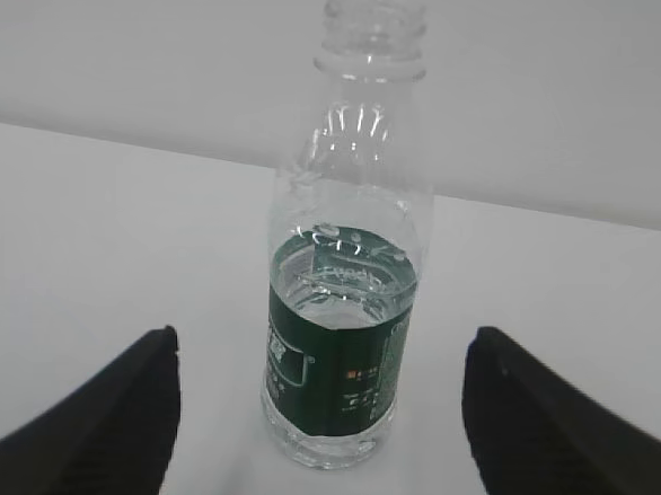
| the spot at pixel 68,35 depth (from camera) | 437 millimeters. |
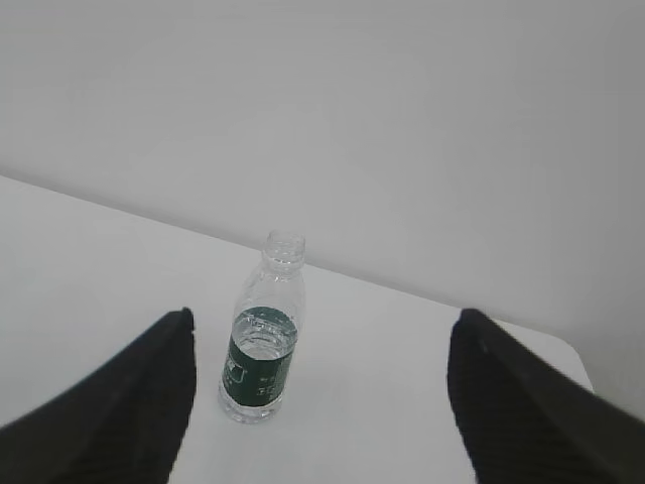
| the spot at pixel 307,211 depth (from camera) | 638 millimeters. |
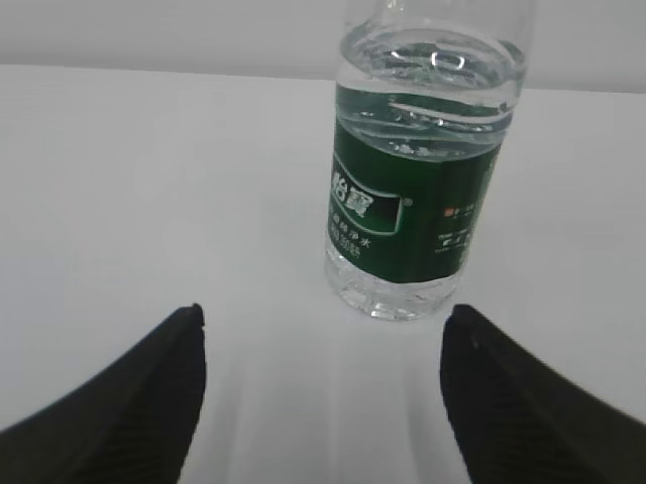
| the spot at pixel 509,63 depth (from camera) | 391 millimeters. |
